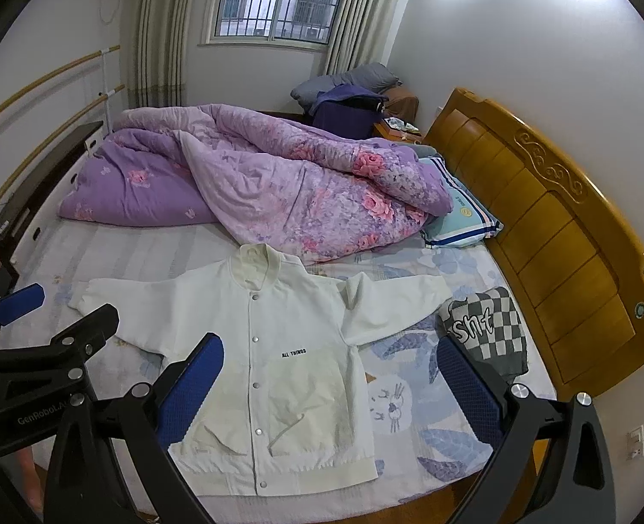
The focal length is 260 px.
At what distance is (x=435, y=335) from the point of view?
0.75 metres

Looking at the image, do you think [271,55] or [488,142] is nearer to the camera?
[488,142]

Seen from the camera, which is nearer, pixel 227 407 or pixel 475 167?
pixel 227 407

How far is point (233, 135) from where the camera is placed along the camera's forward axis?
44.98 inches

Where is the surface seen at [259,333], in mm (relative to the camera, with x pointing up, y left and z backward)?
(-185, 163, -652)

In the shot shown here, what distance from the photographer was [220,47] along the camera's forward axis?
198.1 centimetres

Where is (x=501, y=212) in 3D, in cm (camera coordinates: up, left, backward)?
(23.1, -82.8, -99.7)

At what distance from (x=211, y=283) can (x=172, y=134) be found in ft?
2.42

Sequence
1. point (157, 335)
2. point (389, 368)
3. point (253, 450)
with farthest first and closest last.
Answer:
point (389, 368), point (157, 335), point (253, 450)

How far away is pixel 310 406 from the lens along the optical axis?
1.781 ft

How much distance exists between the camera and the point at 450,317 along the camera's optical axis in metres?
0.72

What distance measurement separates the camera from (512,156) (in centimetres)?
93.2

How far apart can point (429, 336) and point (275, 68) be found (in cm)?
296.2

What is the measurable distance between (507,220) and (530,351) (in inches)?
22.93

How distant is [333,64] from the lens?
7.473ft

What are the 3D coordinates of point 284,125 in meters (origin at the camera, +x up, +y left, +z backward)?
(0.604, 0.171, -1.048)

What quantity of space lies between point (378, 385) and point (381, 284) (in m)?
0.34

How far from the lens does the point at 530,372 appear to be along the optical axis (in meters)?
0.67

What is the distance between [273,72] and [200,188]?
2394mm

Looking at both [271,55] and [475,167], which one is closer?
[475,167]

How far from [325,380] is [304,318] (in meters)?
0.18

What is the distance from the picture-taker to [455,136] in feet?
4.25

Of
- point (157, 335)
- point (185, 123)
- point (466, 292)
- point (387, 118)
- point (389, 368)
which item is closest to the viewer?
point (157, 335)
